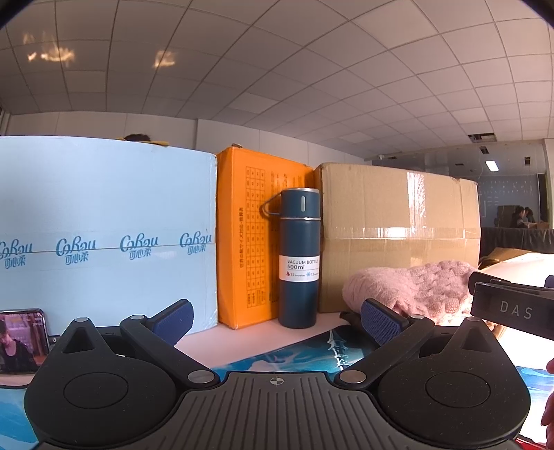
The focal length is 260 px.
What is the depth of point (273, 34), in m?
1.83
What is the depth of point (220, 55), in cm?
212.3
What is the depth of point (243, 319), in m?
0.39
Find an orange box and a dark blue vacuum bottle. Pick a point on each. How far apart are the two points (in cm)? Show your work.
Orange box: pixel (251, 177), depth: about 39.7 cm
Dark blue vacuum bottle: pixel (301, 207), depth: about 38.0 cm
Difference in the image plane: about 9.1 cm
Depth difference = 39.7 - 38.0 = 1.7 cm
Straight-line distance = sqrt(difference in the image plane^2 + depth difference^2) = sqrt(9.1^2 + 1.7^2) = 9.3 cm
